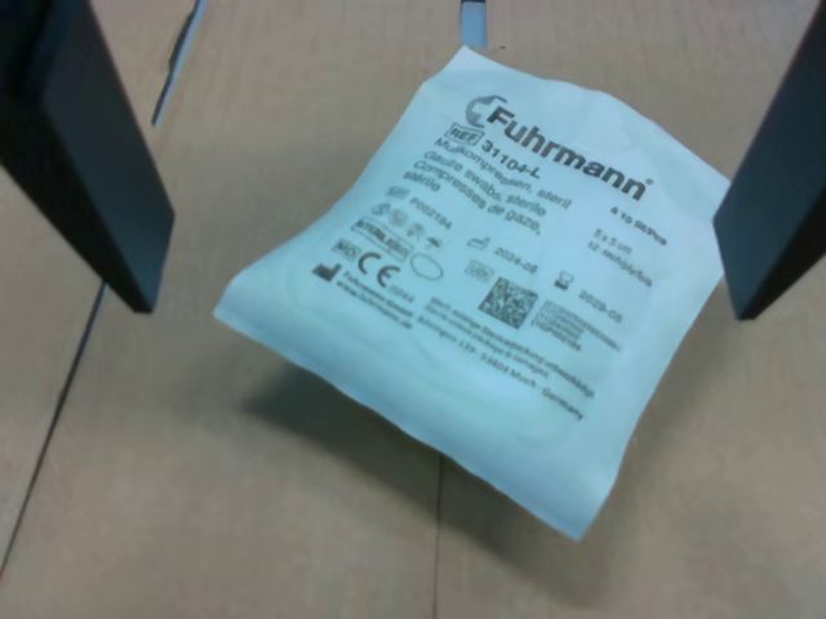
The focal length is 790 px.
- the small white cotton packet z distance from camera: 0.144 metres
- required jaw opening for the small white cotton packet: 0.069 metres
